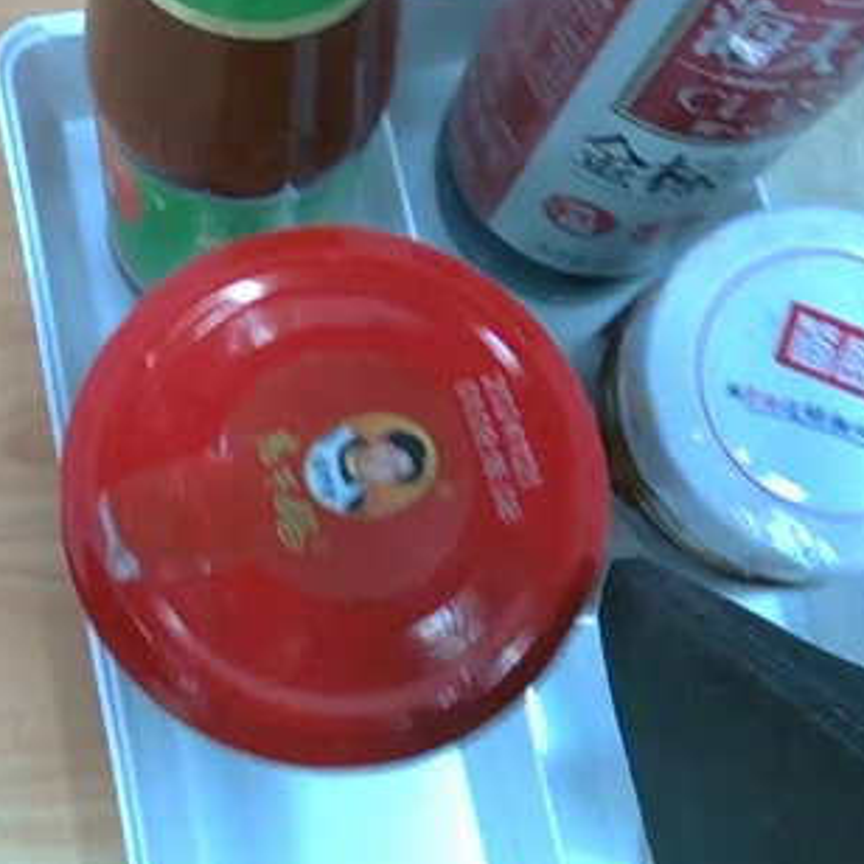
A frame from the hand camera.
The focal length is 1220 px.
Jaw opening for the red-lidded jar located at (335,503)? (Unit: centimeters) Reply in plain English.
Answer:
The breadth of the red-lidded jar located at (335,503) is about 6.5 centimeters.
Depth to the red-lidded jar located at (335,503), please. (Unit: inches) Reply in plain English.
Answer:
In camera coordinates, the red-lidded jar located at (335,503) has a depth of 5.5 inches.
